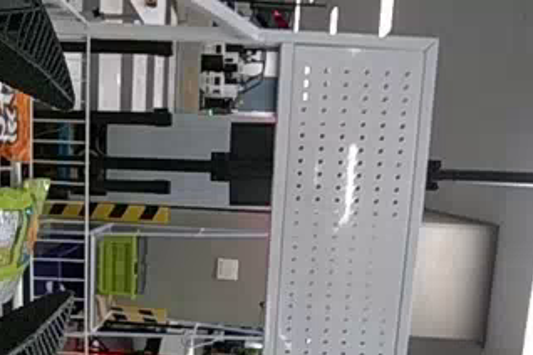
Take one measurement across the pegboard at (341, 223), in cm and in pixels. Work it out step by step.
True size: about 18.3 cm
Endpoints: (273, 220), (415, 228)
Apparent size = sqrt((415 - 273)^2 + (228 - 220)^2) = 142 px
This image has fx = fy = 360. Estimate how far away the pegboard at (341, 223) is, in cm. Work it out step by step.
Depth = focal length * true size / apparent size = 360 * 18.3 / 142 = 46.4 cm
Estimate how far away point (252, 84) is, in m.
9.852
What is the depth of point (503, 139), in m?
2.074
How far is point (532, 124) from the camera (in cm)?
189.0
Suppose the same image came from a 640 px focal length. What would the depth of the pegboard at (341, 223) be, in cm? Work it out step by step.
Depth = focal length * true size / apparent size = 640 * 18.3 / 142 = 82.5 cm
